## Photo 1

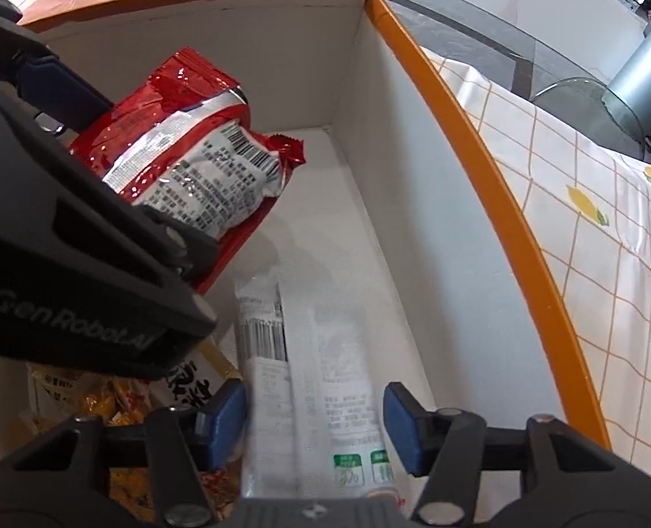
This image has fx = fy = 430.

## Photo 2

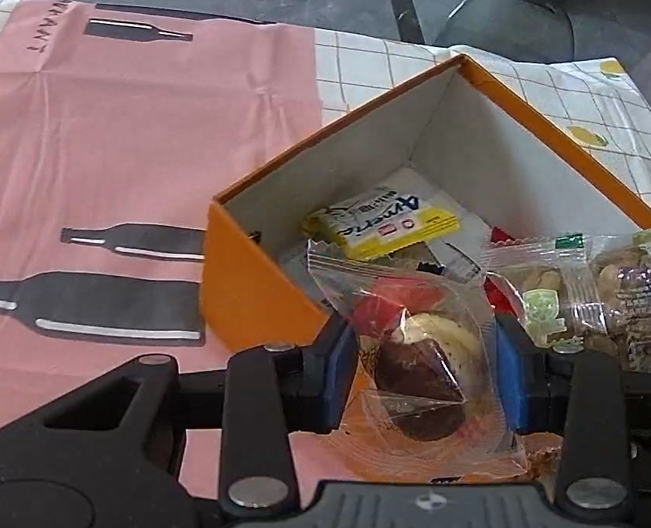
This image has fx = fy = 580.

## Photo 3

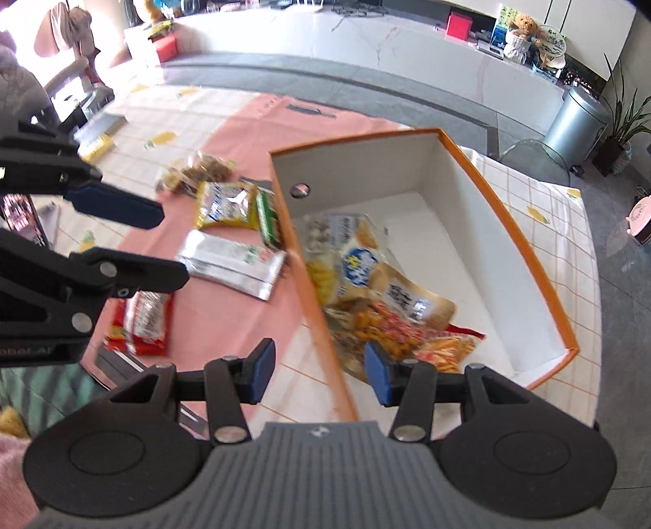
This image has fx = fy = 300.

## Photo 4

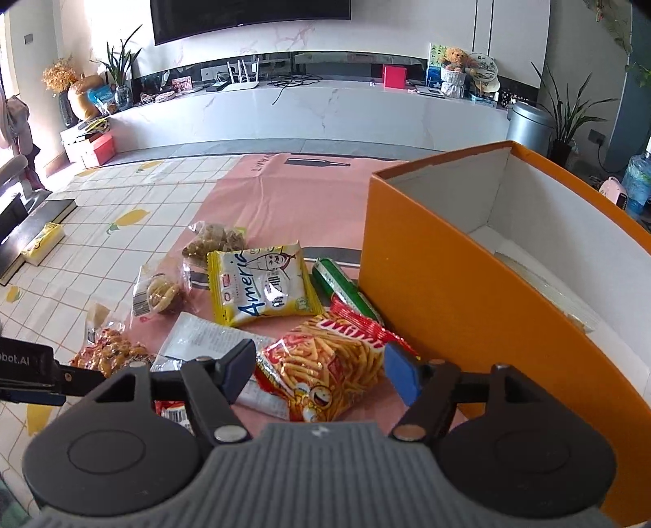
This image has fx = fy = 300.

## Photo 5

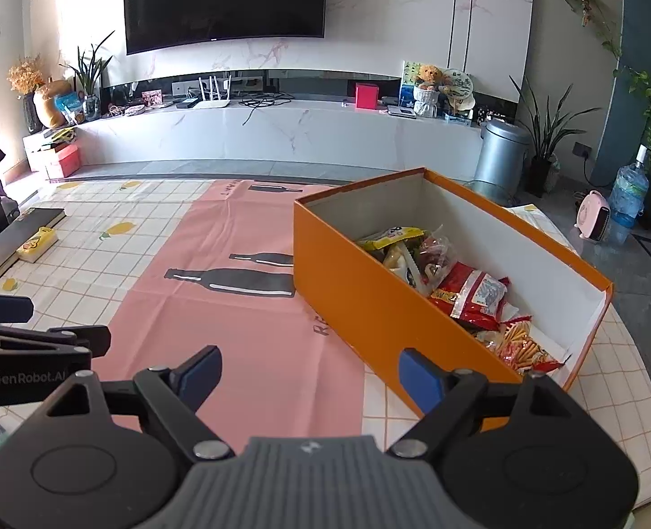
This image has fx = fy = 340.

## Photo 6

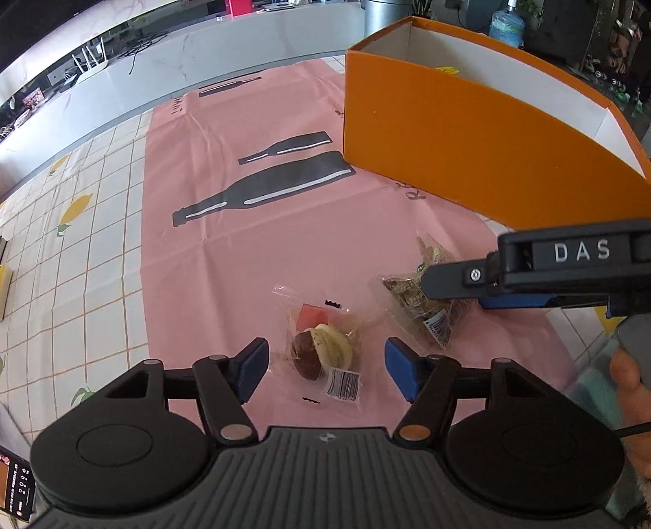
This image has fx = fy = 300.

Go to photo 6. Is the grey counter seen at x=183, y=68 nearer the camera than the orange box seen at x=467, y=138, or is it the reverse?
The orange box.

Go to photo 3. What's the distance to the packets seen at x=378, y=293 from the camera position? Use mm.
282 mm.

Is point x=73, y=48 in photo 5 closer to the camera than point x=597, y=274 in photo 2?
No.

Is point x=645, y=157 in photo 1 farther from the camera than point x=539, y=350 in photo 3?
Yes.

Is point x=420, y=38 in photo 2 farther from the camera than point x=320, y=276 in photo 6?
Yes.

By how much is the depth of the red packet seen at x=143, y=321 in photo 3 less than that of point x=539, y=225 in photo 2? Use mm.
92 mm.

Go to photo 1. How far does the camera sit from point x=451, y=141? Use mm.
162 mm.

